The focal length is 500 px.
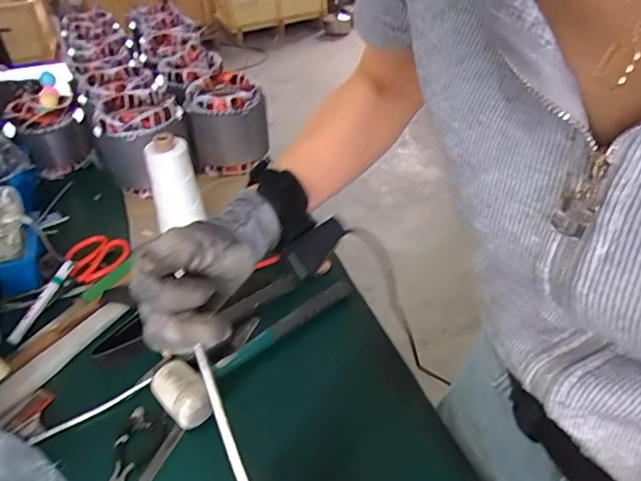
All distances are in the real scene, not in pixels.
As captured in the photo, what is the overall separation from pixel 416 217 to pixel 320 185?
155.9 centimetres

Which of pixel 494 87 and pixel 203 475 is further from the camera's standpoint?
pixel 203 475

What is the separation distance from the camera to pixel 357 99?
1.448ft

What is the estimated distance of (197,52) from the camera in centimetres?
116.4

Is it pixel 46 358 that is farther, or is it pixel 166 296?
pixel 46 358

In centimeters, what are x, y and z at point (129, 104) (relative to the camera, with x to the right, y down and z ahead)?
(-34.7, -24.7, 90.6)

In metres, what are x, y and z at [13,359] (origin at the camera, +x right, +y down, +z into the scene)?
(-0.379, 0.148, 0.614)

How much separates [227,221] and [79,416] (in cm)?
35.7

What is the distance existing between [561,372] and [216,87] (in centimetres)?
87.5

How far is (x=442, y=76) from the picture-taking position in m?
0.247

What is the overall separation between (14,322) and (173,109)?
0.418 metres

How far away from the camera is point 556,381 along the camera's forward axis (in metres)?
0.269

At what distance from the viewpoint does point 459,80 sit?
0.788 ft

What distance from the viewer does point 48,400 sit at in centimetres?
57.6

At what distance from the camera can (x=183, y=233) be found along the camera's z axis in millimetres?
312

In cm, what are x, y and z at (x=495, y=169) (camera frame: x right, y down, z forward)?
(8.0, -3.2, 23.0)

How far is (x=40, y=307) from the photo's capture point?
682 millimetres

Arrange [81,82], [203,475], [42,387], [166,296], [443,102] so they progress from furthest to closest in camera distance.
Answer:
[81,82] > [42,387] > [203,475] > [166,296] > [443,102]

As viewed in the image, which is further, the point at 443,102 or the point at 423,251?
the point at 423,251

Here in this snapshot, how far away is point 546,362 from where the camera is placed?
0.915ft

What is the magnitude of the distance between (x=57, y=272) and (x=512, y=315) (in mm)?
650

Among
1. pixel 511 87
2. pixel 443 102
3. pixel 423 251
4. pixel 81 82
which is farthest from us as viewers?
pixel 423 251

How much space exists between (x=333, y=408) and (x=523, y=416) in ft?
0.786
